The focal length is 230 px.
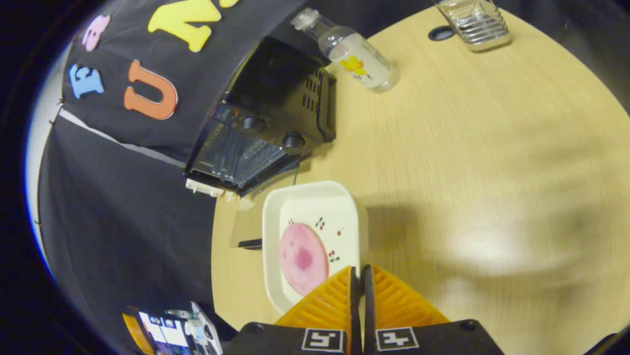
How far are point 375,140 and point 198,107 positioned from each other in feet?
2.471

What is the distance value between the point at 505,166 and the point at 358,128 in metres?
0.231

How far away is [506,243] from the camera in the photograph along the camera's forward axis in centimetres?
13.3

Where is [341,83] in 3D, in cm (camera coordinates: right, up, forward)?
(4.8, 22.5, 43.6)

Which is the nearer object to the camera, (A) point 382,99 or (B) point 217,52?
(A) point 382,99

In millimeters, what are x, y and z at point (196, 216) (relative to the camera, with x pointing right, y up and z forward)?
(-698, -243, 1155)

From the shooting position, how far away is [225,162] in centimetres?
56.8

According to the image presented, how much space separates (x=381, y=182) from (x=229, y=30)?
0.614 metres

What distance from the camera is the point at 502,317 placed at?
0.104 m

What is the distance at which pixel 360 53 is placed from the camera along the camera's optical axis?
25.3cm

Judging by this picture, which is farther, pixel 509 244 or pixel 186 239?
pixel 186 239

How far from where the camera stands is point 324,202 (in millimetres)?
205

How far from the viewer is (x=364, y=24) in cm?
43.5

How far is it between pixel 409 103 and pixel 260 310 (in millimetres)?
565

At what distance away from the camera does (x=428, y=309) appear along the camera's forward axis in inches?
2.99

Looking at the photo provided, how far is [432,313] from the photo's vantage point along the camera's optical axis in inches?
2.84
